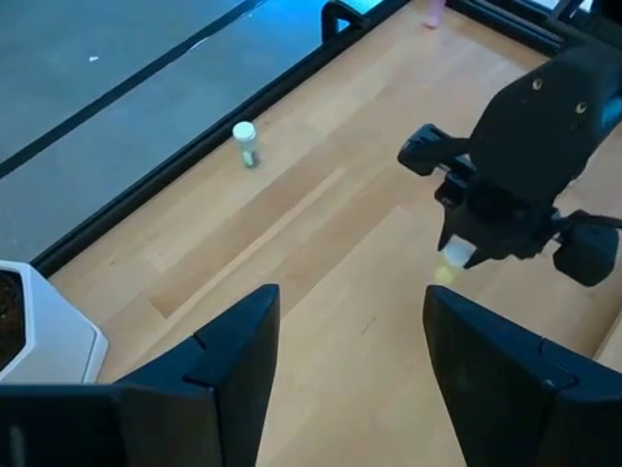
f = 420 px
Give me the depth of the point at 464,419.
Approx. 8.2 centimetres.
Report the point-to-point distance between the point at 26,132 and the point at 464,419.
Approx. 221.9 centimetres.
Determine whether the point at 276,199 or the point at 192,74 is closer to the camera.
The point at 276,199.
